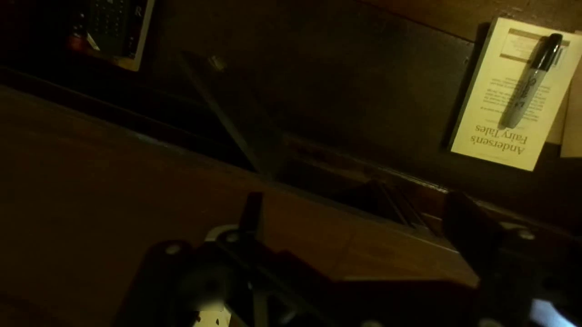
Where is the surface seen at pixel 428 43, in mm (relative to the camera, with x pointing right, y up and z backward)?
(204, 185, -503)

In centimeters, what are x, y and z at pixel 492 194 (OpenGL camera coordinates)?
(32.9, -4.7, -55.2)

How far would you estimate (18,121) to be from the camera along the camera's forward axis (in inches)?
11.97

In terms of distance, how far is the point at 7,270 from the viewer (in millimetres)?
352

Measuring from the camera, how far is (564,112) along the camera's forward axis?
0.512 m

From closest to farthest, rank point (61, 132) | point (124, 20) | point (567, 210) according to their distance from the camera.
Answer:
point (61, 132), point (124, 20), point (567, 210)

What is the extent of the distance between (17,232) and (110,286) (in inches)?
4.16

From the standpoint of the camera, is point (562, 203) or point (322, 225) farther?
point (562, 203)

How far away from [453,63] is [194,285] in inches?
20.74

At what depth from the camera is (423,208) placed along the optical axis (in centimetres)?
55.8

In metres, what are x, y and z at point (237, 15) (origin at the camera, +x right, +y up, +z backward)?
(-0.086, 0.230, -0.511)

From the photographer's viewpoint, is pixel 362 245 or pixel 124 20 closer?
pixel 362 245

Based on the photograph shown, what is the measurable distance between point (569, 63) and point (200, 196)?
1.764ft

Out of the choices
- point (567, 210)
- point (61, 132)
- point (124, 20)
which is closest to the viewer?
point (61, 132)

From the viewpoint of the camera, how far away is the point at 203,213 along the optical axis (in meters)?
0.319

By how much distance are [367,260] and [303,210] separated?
7.9cm

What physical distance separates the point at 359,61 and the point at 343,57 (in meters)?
0.025

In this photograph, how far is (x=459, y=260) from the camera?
315 mm

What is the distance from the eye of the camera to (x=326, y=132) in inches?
21.50

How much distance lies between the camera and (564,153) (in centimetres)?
52.7

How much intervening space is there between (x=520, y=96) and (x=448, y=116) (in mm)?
98

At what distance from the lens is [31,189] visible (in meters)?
0.322

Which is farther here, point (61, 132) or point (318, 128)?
point (318, 128)
